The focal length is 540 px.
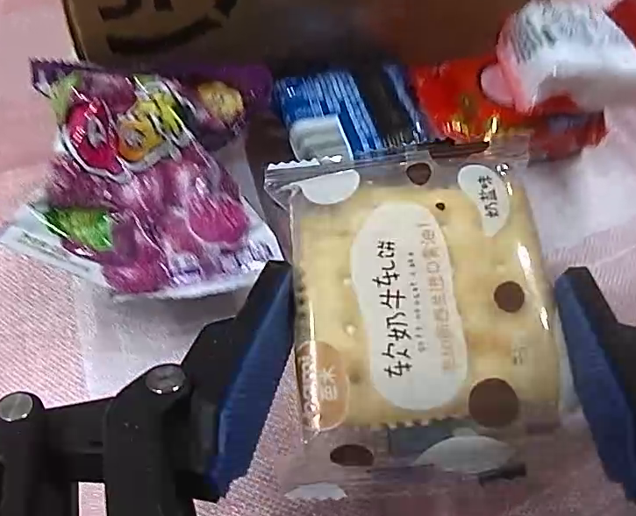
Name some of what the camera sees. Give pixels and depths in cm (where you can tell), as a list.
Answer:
- red-and-white packet [531, 78]
- cracker packet [421, 319]: 11.7 cm
- blue packet [346, 109]: 25.0 cm
- purple candy bag [149, 183]

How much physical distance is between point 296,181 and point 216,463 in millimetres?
77

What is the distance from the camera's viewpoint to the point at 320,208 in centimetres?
13.2

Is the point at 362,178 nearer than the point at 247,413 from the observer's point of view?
No

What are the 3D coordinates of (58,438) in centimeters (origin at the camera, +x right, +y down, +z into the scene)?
(-4.6, 3.3, 8.2)

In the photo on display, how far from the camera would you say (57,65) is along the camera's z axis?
21.9 centimetres

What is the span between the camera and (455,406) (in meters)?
0.11

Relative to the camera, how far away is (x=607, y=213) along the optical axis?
0.768 ft

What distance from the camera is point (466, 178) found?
0.13 metres

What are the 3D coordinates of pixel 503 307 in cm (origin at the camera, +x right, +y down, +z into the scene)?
(4.1, 1.2, 11.5)

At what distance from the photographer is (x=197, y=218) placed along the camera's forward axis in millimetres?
214

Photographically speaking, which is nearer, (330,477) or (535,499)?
(330,477)

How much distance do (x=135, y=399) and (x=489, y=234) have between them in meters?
0.09

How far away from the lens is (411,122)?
250mm

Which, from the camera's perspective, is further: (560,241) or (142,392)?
(560,241)

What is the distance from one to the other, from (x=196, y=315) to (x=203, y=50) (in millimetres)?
120

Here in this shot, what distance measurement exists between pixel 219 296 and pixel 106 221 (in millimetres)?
56

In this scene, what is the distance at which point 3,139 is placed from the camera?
0.874 ft
